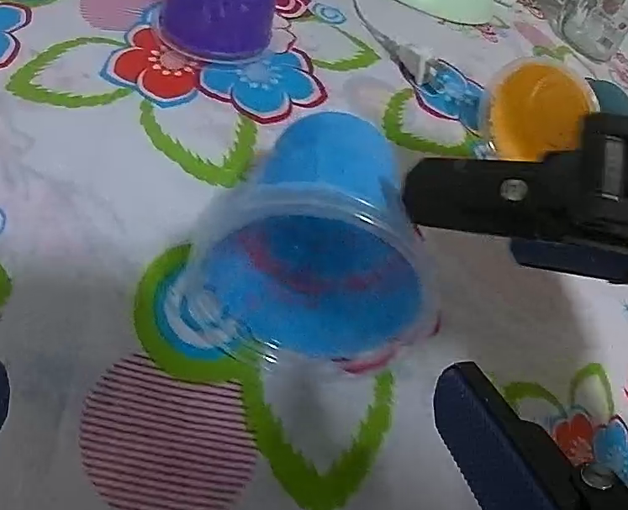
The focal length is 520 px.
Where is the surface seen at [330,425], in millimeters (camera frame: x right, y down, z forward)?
(7, 60, 177)

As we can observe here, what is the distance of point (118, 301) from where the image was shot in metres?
0.176

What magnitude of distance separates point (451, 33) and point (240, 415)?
0.362 meters

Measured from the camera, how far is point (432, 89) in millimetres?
331

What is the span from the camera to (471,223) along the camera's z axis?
12.9 cm

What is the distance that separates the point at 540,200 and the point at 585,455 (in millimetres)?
160

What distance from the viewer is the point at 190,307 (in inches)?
7.27

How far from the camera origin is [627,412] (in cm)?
22.7

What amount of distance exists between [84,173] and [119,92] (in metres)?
0.059

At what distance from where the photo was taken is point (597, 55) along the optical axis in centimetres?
49.5

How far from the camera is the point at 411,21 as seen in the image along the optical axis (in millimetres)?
386

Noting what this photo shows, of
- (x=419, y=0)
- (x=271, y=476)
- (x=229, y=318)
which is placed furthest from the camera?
(x=419, y=0)

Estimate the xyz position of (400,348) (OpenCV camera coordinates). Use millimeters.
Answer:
(36, 38, 205)

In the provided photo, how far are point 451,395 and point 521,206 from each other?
0.150 feet

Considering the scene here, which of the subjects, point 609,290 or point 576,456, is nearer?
point 576,456

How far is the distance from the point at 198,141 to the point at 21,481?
16.6cm

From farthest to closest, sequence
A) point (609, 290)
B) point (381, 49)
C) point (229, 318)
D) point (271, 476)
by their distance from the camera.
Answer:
point (381, 49) → point (609, 290) → point (229, 318) → point (271, 476)

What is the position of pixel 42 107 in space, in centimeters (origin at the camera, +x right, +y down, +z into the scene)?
(-12.8, -7.0, 21.4)

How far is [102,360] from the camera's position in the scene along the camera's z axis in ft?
0.530

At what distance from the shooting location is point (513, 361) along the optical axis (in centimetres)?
22.0

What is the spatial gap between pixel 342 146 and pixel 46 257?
0.115 meters

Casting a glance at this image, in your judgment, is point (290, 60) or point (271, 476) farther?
point (290, 60)

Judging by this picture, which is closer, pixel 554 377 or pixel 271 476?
pixel 271 476
